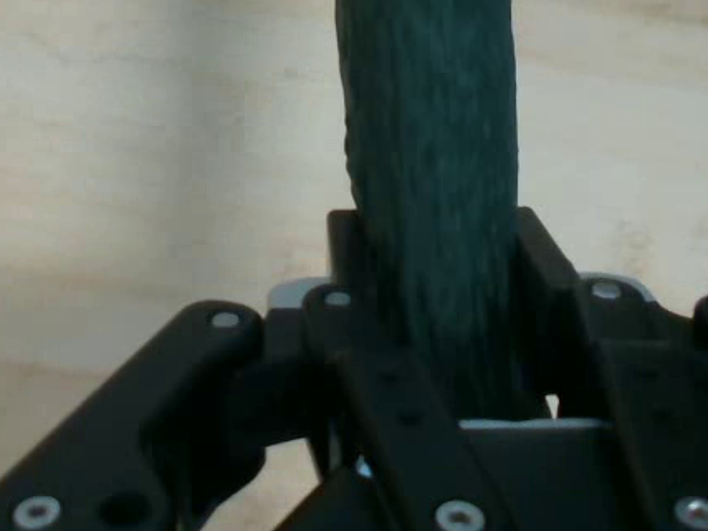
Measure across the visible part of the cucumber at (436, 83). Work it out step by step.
Actual size ~ 3.0 cm
Opposite edges: (342, 88), (514, 79)
Size in pixels = sqrt((514 - 342)**2 + (88 - 79)**2) = 172 px
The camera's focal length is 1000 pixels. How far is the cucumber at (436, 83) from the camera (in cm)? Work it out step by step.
Distance = focal length * actual size / size in pixels = 1000 * 3.0 / 172 = 17.4 cm
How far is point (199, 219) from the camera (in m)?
0.301
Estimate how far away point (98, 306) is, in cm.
29.3
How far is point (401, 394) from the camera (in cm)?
11.5
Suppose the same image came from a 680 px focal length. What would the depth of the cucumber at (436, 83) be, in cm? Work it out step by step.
Distance = focal length * actual size / size in pixels = 680 * 3.0 / 172 = 11.9 cm
